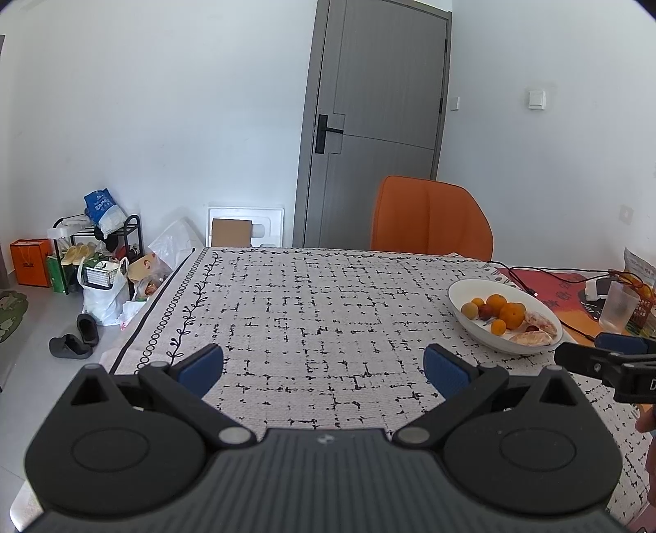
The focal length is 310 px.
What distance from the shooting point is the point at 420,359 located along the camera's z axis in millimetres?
350

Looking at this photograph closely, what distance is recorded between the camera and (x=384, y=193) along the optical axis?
881 millimetres

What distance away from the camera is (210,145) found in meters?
1.582

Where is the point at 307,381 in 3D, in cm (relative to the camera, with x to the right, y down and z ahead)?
(-1.9, 11.2, 30.4)

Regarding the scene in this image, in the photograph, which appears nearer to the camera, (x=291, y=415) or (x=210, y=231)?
(x=291, y=415)

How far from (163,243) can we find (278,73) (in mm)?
1176

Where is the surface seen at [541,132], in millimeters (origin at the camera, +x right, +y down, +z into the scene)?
(893, -585, 925)

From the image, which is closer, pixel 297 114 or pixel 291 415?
pixel 291 415

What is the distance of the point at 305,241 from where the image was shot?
189.7 cm

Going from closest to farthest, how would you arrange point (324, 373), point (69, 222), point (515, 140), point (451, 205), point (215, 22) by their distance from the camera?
point (324, 373), point (451, 205), point (515, 140), point (215, 22), point (69, 222)

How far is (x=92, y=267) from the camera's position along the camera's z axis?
1.345 meters

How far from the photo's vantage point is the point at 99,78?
1225mm

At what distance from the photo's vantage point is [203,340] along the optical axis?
0.337 m

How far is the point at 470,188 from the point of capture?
1.480 meters

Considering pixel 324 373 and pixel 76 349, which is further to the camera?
pixel 76 349

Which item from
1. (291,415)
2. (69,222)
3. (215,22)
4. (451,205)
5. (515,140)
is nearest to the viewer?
(291,415)

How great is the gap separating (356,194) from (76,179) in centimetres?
190.6

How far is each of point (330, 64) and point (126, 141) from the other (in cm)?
131.7

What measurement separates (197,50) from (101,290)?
147.7cm

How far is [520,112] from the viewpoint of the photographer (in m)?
1.029

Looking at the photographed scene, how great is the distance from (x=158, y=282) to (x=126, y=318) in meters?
0.304

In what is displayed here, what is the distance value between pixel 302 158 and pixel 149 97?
3.418 feet

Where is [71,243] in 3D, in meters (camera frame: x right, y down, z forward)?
(-1.726, -0.206, 1.536)
